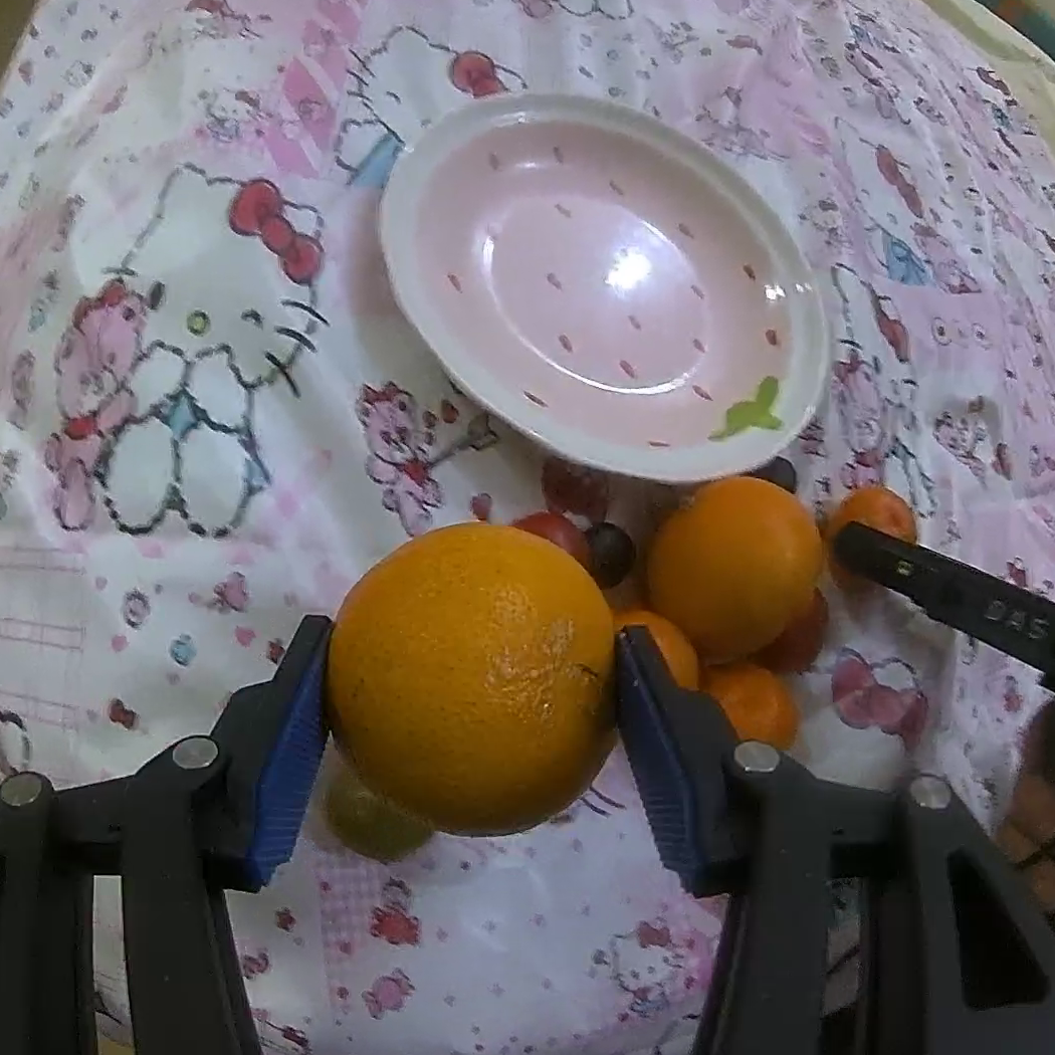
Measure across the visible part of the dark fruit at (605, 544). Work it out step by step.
True size: about 2.2 cm
Opposite edges: (595, 524), (623, 580)
Size in pixels = sqrt((623 - 595)^2 + (580 - 524)^2) = 63 px
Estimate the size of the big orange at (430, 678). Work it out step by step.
True size: about 4.8 cm
Opposite edges: (326, 680), (610, 677)
Size in pixels = sqrt((610 - 326)^2 + (680 - 677)^2) = 284 px
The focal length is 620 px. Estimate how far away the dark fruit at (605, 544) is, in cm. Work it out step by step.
Distance from the camera = focal length * true size / size in pixels = 620 * 2.2 / 63 = 21.7 cm
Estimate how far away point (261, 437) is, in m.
0.184
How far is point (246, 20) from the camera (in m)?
0.230
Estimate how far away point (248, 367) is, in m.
0.188
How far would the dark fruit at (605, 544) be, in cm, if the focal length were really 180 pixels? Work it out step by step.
Distance from the camera = focal length * true size / size in pixels = 180 * 2.2 / 63 = 6.3 cm
